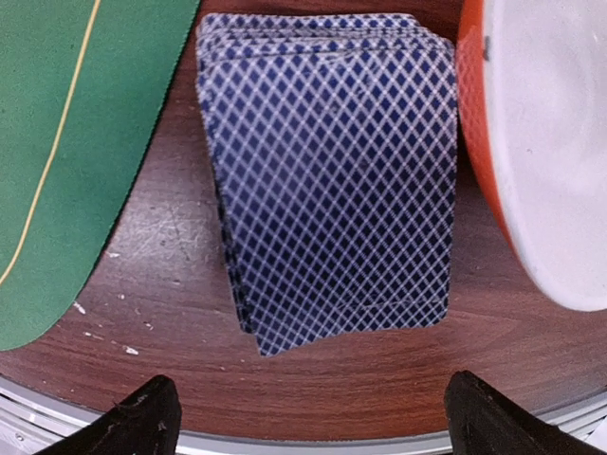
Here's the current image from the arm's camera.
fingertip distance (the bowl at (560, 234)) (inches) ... 3.5
